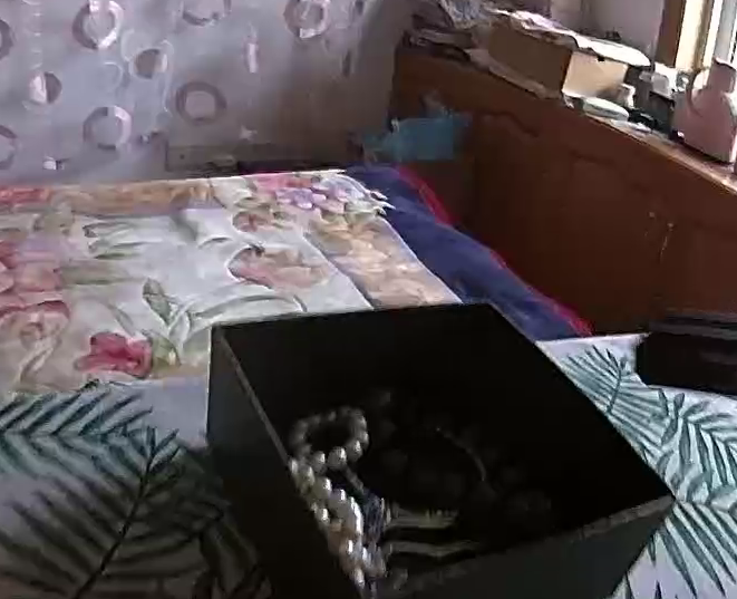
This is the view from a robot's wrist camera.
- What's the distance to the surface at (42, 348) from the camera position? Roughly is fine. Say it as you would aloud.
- Seventy-five centimetres
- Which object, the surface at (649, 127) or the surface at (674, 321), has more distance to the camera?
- The surface at (649, 127)
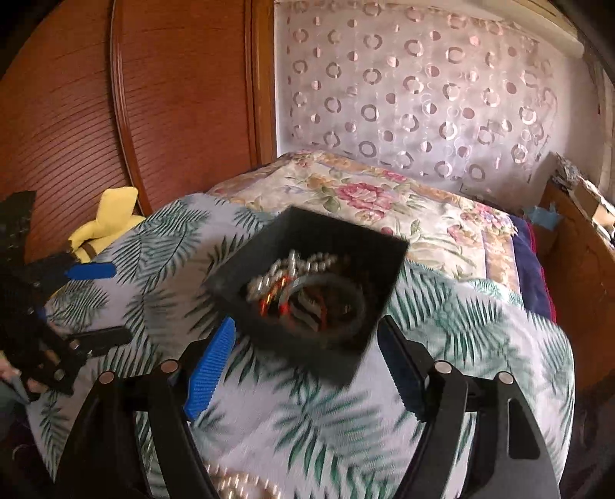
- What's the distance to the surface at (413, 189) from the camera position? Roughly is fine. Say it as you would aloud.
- One hundred six centimetres
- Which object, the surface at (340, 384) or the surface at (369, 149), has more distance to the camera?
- The surface at (369, 149)
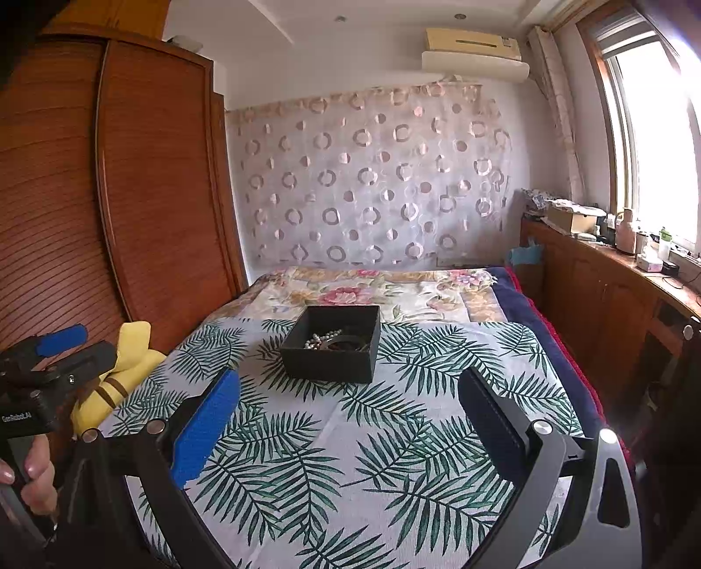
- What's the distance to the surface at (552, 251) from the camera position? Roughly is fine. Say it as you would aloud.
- One hundred forty-one centimetres
